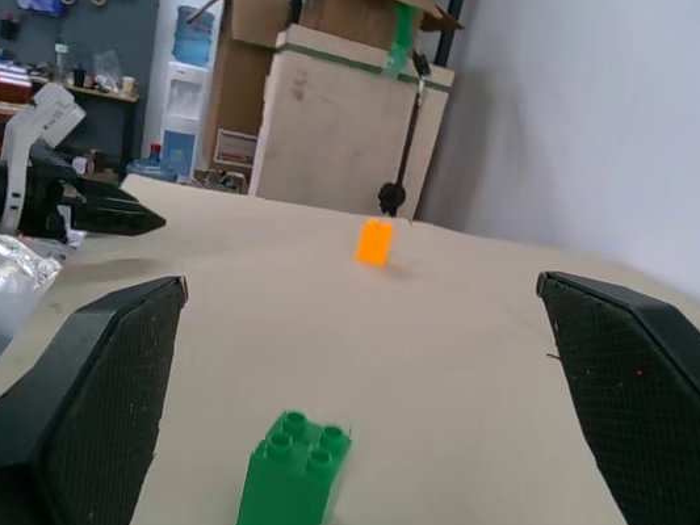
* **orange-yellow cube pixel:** x=374, y=240
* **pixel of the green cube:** x=296, y=488
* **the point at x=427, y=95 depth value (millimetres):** 1298
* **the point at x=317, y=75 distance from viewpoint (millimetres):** 1224
